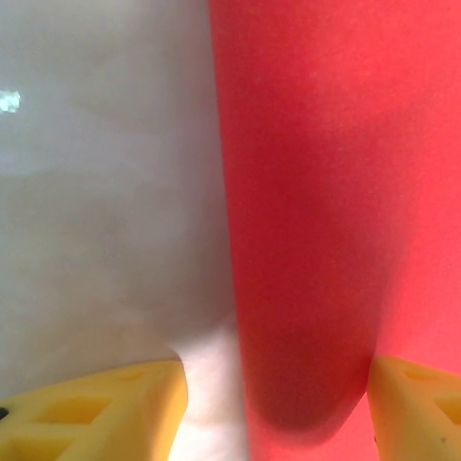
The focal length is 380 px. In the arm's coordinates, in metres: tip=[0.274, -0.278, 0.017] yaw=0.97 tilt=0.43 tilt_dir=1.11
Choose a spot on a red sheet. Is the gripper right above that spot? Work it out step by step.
Red sheet: at (371, 114)
Where the gripper would land: (273, 371)
Offset right in the picture ~ 0.022 m
Offset up in the picture ~ 0.060 m
Picture right, in the arm's axes = (cos(yaw), sin(yaw)) = (cos(0.97), sin(0.97)) = (0.565, 0.825)
Picture up, in the arm's axes = (-sin(yaw), cos(yaw)) = (-0.825, 0.565)
Move = offset right * picture right + offset up * picture up = 0.022 * (0.565, 0.825) + 0.060 * (-0.825, 0.565) = (-0.037, 0.052) m
Target = tip + move = (0.274, -0.278) + (-0.037, 0.052) = (0.237, -0.226) m
Length of the move = sqrt((-0.037)**2 + 0.052**2) = 0.064 m
Lined up (within 0.02 m)? 0.064 >= 0.02, so no
